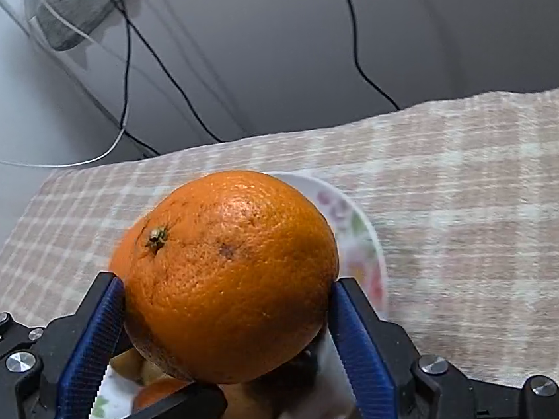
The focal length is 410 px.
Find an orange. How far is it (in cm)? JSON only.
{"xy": [231, 270], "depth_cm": 10.3}
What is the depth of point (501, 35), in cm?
29.3
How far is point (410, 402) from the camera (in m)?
0.067
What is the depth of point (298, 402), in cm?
15.0
